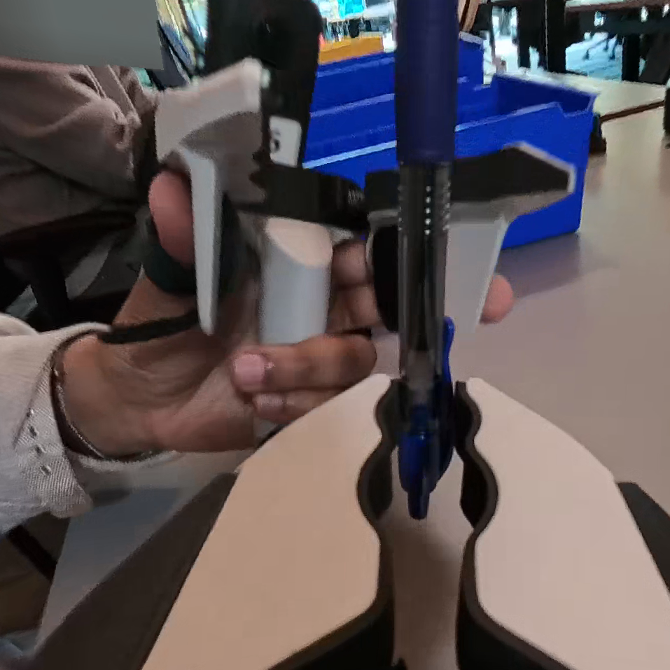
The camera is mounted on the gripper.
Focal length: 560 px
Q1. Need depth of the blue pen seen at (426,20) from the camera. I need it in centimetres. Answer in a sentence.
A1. Seen from the camera, the blue pen seen at (426,20) lies at a depth of 9.8 cm.

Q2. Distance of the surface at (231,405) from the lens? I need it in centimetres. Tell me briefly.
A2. The surface at (231,405) is at a depth of 25.3 cm.

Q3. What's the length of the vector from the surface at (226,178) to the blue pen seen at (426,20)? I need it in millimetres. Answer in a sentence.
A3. In the real scene, the surface at (226,178) and the blue pen seen at (426,20) are separated by 79 mm, point to point.

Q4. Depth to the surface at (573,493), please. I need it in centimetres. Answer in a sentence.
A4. The surface at (573,493) has a depth from the camera of 8.5 cm.

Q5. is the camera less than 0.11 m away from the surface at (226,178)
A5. Nope

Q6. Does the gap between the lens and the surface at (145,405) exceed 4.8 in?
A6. Yep

